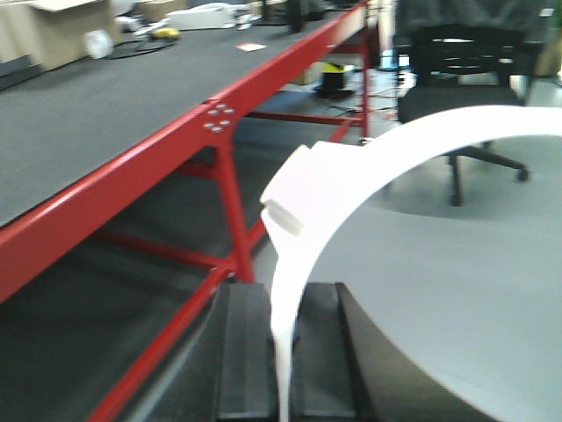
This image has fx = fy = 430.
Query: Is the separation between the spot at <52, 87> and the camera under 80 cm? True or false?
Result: false
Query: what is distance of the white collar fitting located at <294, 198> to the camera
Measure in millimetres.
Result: about 183 mm
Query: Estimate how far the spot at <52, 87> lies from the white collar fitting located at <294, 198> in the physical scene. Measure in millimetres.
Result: about 1617 mm
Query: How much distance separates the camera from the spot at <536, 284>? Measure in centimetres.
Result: about 145.9 cm
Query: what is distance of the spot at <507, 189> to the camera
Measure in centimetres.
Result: about 191.0 cm
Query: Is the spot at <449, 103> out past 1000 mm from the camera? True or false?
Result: true
